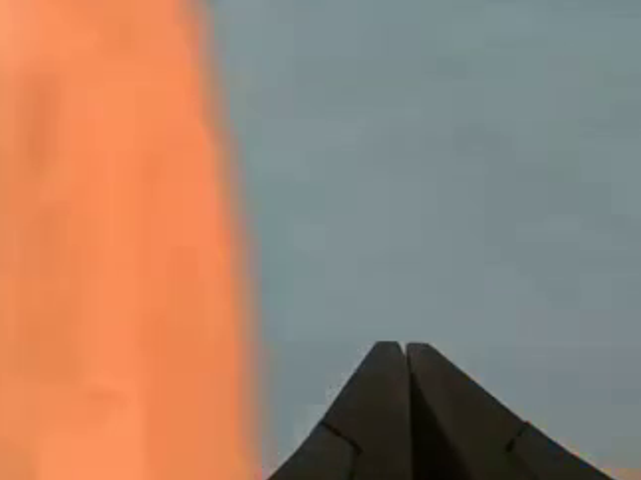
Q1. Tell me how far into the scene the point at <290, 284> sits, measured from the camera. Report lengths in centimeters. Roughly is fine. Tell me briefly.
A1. In this image, the depth of the point at <290, 284> is roughly 21 centimeters.

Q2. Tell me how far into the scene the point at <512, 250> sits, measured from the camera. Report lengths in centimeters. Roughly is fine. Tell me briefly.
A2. In this image, the depth of the point at <512, 250> is roughly 19 centimeters.

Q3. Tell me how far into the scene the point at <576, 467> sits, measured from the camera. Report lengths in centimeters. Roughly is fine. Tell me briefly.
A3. In this image, the depth of the point at <576, 467> is roughly 6 centimeters.

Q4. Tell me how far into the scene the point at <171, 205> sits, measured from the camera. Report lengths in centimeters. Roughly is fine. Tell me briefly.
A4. In this image, the depth of the point at <171, 205> is roughly 24 centimeters.

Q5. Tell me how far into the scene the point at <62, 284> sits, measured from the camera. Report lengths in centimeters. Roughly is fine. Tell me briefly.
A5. In this image, the depth of the point at <62, 284> is roughly 25 centimeters.

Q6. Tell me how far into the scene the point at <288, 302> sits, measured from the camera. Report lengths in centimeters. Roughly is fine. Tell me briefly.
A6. In this image, the depth of the point at <288, 302> is roughly 21 centimeters.

